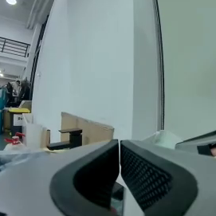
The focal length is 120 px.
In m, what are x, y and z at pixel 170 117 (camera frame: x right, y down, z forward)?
(0.286, 0.053, 0.521)

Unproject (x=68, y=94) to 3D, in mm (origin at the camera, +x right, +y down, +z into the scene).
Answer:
(-301, -96, 888)

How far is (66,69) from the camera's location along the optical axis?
95.9 cm

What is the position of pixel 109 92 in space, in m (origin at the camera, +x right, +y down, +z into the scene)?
(0.007, -0.070, 0.530)

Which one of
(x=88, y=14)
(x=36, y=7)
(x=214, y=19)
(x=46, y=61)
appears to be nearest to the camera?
(x=214, y=19)

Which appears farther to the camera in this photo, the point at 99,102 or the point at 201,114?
the point at 99,102

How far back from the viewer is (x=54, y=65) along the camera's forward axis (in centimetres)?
124.6

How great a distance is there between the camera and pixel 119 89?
1.538 feet

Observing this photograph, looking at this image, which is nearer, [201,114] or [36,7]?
[201,114]

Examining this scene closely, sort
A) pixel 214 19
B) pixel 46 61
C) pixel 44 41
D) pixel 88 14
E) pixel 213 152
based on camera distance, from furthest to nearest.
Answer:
pixel 44 41
pixel 46 61
pixel 88 14
pixel 214 19
pixel 213 152

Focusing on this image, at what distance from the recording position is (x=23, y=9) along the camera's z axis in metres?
4.043

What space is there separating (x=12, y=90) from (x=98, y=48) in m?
5.020

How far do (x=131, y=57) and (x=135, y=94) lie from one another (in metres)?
0.146

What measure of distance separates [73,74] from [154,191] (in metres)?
0.869

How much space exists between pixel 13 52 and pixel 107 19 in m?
6.870

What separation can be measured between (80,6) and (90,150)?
131.4 centimetres

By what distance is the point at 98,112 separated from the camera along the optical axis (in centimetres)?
59.0

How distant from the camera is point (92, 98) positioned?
0.633 m

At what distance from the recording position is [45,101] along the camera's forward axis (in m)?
1.407

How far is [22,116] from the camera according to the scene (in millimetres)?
2054

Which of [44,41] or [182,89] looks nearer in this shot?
[182,89]

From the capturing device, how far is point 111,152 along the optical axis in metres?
0.103

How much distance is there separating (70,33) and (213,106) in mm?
1216
